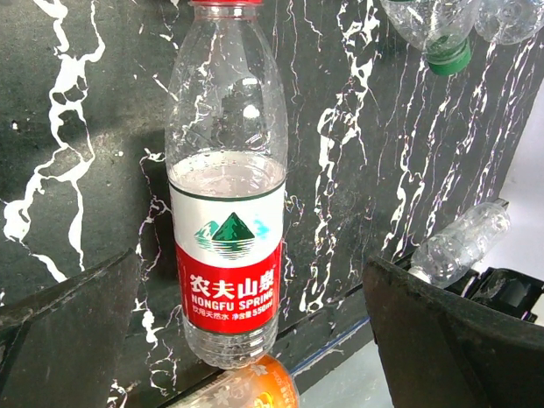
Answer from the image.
Would you say the spot at pixel (505, 265) or the spot at pixel (190, 99) is farther from the camera? Use a full sentence. Between the spot at pixel (505, 265) and the spot at pixel (190, 99), the more distant from the lens is the spot at pixel (505, 265).
What's the z-distance of the black marbled counter at pixel (21, 129) from the camera? Roughly is fine. Use a full sentence. Looking through the camera, the black marbled counter at pixel (21, 129) is about 16 cm away.
What's the spatial distance between the spot at pixel (293, 189) and the black marbled counter at pixel (21, 129)? Roughly is fine. Use a full sentence. Going straight from the spot at pixel (293, 189) to the black marbled counter at pixel (21, 129) covers 19 cm.
How far from the camera would you say the spot at pixel (463, 246) is? Roughly is fine. Use a full sentence. Looking through the camera, the spot at pixel (463, 246) is about 53 cm away.
